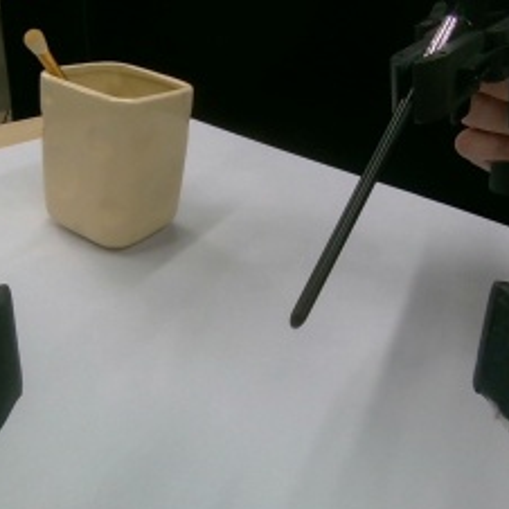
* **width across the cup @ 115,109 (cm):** 9.8
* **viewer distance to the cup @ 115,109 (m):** 0.292
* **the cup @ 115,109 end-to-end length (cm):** 13.9
